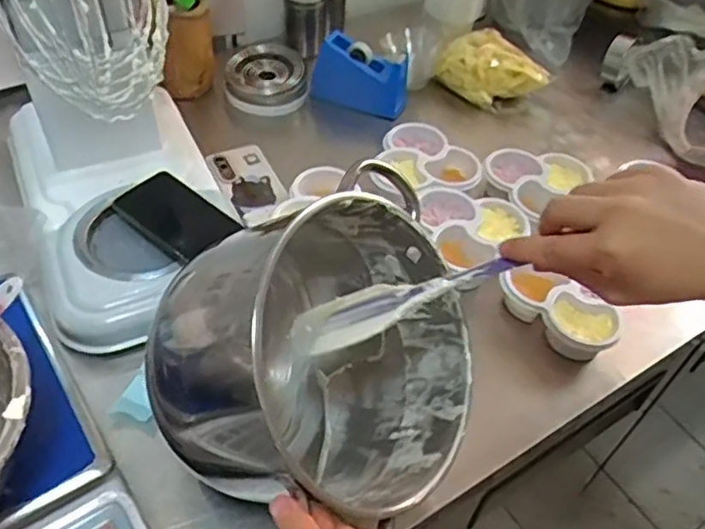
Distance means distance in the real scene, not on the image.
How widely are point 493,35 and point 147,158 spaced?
0.557 m

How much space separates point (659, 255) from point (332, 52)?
2.162 ft

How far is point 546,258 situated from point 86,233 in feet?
1.666

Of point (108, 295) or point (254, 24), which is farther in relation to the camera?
point (254, 24)

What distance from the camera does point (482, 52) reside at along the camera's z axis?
970 mm

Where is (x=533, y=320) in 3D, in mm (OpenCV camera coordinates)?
(201, 62, 722)

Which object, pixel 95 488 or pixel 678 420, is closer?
pixel 95 488

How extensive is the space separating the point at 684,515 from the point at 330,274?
1154 millimetres

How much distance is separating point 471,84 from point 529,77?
101 millimetres

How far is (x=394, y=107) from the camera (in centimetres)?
92.9

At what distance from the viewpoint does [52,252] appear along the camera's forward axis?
0.687 m

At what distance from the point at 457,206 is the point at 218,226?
28.8 centimetres

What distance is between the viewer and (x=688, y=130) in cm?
102.1

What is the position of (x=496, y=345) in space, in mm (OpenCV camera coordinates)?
(161, 90, 726)

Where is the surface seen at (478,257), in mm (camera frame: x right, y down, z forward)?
(149, -9, 769)

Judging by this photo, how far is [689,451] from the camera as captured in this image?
146.0cm

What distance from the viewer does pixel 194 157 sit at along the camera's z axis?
820 mm

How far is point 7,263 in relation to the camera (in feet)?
2.387

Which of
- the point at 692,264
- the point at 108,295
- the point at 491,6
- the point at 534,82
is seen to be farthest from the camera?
the point at 491,6

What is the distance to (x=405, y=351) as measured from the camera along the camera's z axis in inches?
23.86

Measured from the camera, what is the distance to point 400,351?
615 mm

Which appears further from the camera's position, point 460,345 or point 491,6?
point 491,6

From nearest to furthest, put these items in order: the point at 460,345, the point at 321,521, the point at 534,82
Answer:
1. the point at 321,521
2. the point at 460,345
3. the point at 534,82
